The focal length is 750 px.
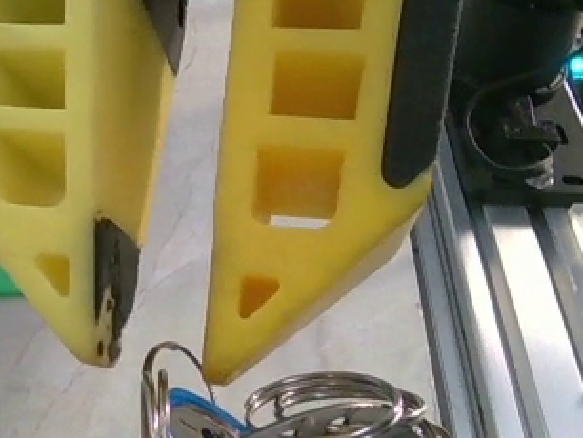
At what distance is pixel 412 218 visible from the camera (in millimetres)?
95

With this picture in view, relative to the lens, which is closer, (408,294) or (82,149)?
(82,149)

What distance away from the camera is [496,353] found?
339 mm

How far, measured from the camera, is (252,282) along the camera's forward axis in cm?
9.7

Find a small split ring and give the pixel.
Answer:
(159,404)

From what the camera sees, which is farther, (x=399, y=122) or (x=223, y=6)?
(x=223, y=6)

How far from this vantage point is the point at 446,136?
43.0 cm

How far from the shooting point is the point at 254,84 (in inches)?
3.62

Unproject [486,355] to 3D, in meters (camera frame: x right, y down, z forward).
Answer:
(0.081, 0.058, 0.337)

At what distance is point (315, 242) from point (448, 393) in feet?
0.817

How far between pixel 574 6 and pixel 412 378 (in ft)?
0.644

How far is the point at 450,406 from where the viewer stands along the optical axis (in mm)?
322

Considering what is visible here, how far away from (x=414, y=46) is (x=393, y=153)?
0.013 metres

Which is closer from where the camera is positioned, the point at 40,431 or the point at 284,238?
the point at 284,238

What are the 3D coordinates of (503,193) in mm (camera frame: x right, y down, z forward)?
(104, -13, 396)

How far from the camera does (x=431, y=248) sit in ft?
1.243

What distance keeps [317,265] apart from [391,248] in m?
0.011

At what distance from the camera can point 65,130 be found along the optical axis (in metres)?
0.093
